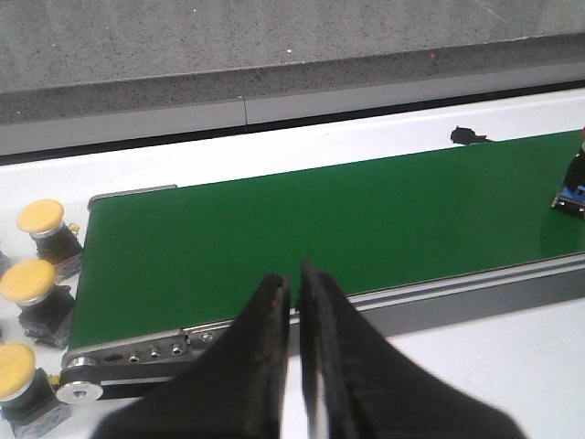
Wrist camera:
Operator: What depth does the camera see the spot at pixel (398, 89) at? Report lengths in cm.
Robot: 60.9 cm
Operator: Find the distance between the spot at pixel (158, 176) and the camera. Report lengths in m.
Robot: 0.534 m
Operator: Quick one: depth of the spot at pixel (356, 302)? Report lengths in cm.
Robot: 33.6 cm
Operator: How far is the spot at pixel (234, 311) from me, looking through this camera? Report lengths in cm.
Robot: 32.5 cm
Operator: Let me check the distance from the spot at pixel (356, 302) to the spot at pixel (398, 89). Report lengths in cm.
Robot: 36.7 cm
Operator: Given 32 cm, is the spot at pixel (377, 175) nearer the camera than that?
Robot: no
